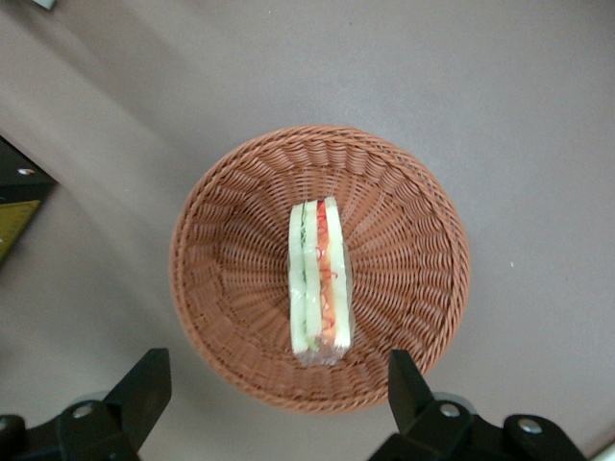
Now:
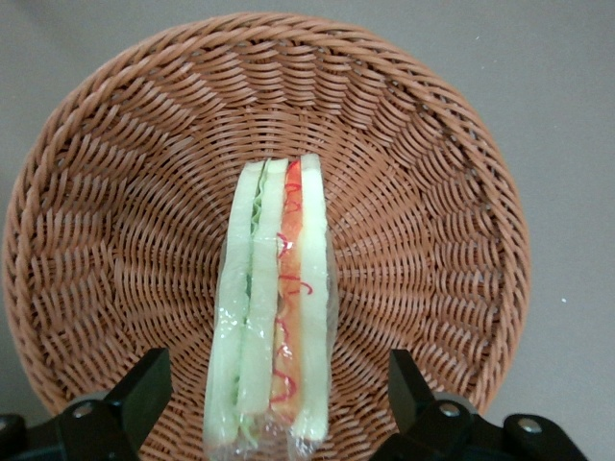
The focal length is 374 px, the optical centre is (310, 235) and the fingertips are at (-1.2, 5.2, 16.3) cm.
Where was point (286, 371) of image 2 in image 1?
[327, 316]
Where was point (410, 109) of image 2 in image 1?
[384, 165]
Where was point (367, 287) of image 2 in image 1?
[375, 270]
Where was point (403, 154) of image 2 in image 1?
[387, 187]
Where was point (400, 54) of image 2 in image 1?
[372, 138]
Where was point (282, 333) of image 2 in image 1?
[324, 299]
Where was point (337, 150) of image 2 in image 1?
[346, 189]
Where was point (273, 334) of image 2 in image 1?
[320, 300]
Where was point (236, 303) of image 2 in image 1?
[299, 286]
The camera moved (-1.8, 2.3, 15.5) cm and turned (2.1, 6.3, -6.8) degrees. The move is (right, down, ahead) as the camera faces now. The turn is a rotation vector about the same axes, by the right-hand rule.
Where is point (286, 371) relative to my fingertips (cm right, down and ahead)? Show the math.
Same point in image 1: (327, 316)
Lens distortion: small
Without the rotation = (327, 316) rotated by (-2.1, -6.3, 6.8) degrees = (275, 330)
Parallax in y = 330 - 371 = -41 px
Pixels from centre = 330 - 235 = 95 px
Depth = (focal length · move down - pixels from centre · move ahead) / parallax = (374 · 2.3 - 95 · 15.5) / (-41) = (860.2 - 1472.5) / (-41) = -612.3 / (-41) = 14.9 cm
Right of the camera = (x - centre x) · depth / focal length = (286 - 310) · 14.9 / 374 = -1.0 cm
Down from the camera = (y - centre y) · depth / focal length = (371 - 235) · 14.9 / 374 = 5.4 cm
From the fingertips = (right, down, depth) - fingertips = (-1.0, 5.4, 14.9) - (-1.2, 5.2, 16.3) = (0.2, 0.2, -1.4) cm
Between the fingers? yes
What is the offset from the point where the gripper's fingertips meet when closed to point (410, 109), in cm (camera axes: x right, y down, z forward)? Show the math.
Same point in image 1: (384, 165)
Lens distortion: small
Without the rotation = (384, 165) rotated by (-2.1, -6.3, 6.8) degrees = (349, 187)
Parallax in y = 187 - 109 = 78 px
Pixels from centre = 187 - 235 = -48 px
Depth = (focal length · move down - pixels from centre · move ahead) / parallax = (374 · 2.3 - (-48) · 15.5) / 78 = (860.2 - (-744)) / 78 = 1604.2 / 78 = 20.6 cm
Right of the camera = (x - centre x) · depth / focal length = (410 - 310) · 20.6 / 374 = 5.5 cm
Down from the camera = (y - centre y) · depth / focal length = (109 - 235) · 20.6 / 374 = -6.9 cm
From the fingertips = (right, down, depth) - fingertips = (5.5, -6.9, 20.6) - (-1.2, 5.2, 16.3) = (6.7, -12.1, 4.3) cm
Between the fingers? no
